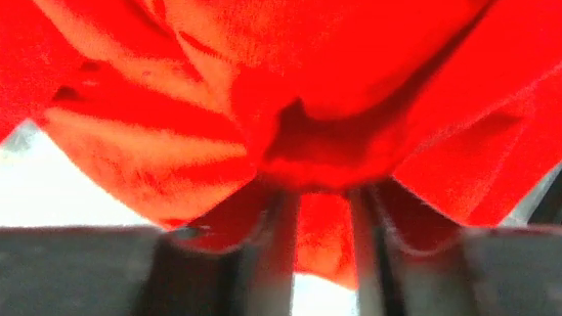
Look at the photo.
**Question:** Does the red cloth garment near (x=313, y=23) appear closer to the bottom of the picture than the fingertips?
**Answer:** nope

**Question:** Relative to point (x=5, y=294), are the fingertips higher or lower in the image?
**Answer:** higher

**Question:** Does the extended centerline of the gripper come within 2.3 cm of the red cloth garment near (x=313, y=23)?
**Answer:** nope

